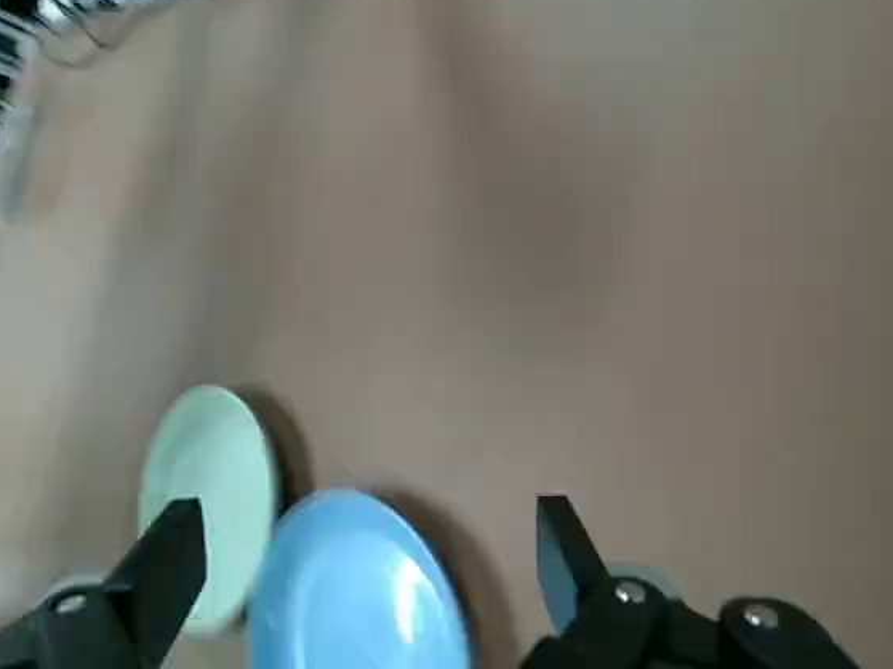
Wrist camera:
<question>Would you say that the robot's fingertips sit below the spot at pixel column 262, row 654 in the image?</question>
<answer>No.</answer>
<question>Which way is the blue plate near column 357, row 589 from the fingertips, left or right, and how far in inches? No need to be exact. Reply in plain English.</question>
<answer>1 inch to the left, approximately.</answer>
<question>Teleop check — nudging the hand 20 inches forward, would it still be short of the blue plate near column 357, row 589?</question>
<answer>No</answer>
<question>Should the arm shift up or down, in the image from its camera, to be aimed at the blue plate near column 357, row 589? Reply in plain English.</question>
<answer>Camera frame says down.</answer>
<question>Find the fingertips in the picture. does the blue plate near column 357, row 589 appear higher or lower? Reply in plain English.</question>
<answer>The blue plate near column 357, row 589 is lower in the picture.</answer>
